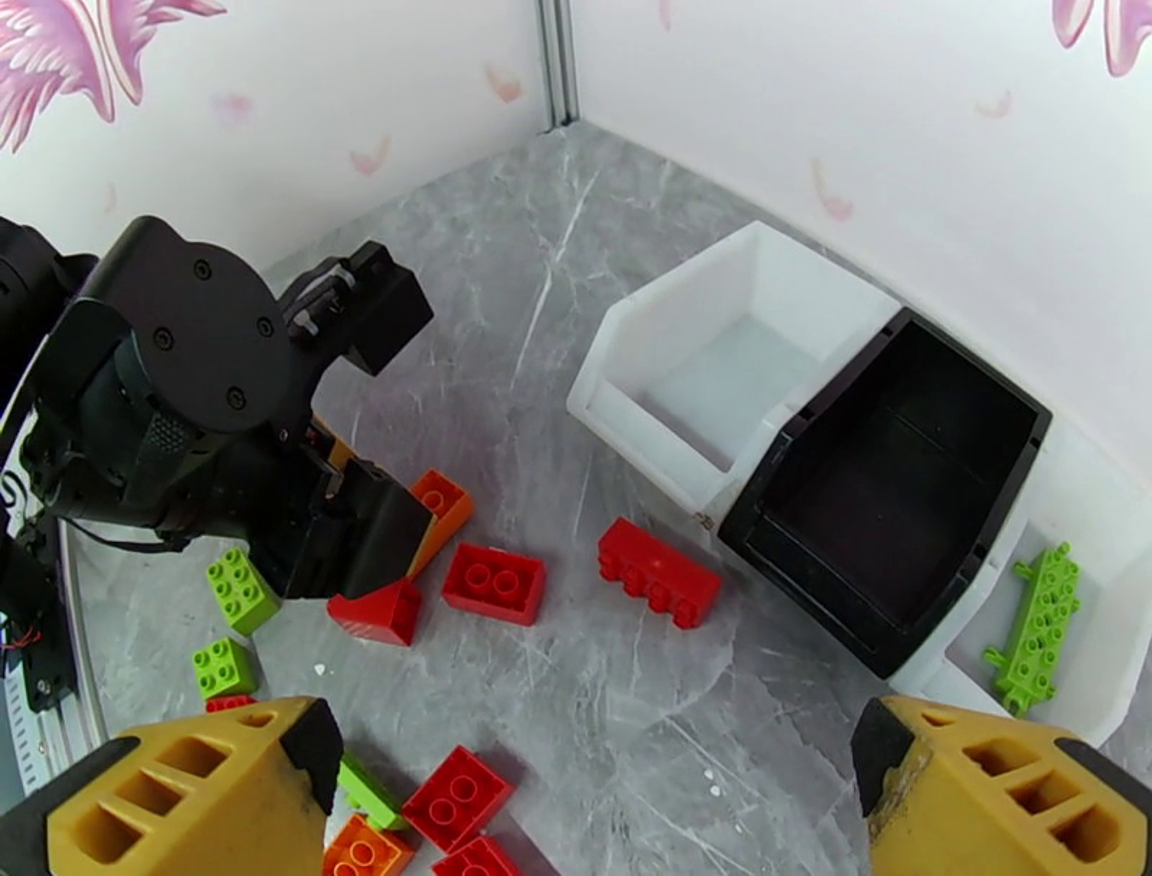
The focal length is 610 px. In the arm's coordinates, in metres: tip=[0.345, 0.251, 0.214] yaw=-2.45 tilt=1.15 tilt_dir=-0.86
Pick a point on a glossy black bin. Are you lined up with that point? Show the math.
Glossy black bin: at (894, 490)
Spot straight below the gripper: (613, 810)
Offset right in the picture ~ 0.181 m
Offset up in the picture ~ 0.172 m
Picture right, in the arm's axes = (cos(yaw), sin(yaw)) = (cos(-2.45), sin(-2.45)) = (-0.770, -0.638)
Picture up, in the arm's axes = (-sin(yaw), cos(yaw)) = (0.638, -0.770)
Move = offset right * picture right + offset up * picture up = 0.181 * (-0.770, -0.638) + 0.172 * (0.638, -0.770) = (-0.030, -0.248) m
New position = tip + move = (0.345, 0.251) + (-0.030, -0.248) = (0.315, 0.003) m
Length of the move = sqrt((-0.030)**2 + (-0.248)**2) = 0.250 m
Lined up (within 0.02 m)? 0.250 >= 0.02, so no
